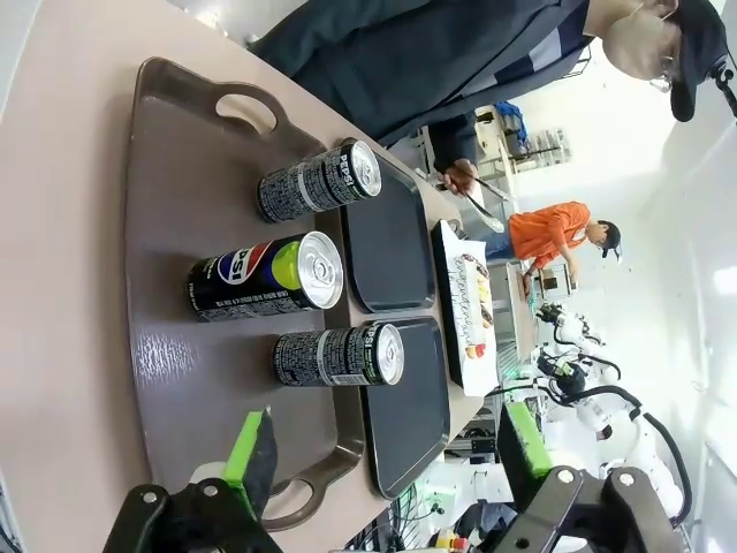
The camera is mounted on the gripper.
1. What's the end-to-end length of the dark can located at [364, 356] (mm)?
Approximately 119 mm.
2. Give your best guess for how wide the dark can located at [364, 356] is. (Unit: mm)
Approximately 47 mm.
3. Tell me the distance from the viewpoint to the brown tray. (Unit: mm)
Approximately 339 mm.
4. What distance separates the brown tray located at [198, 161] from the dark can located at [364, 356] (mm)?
Approximately 222 mm.
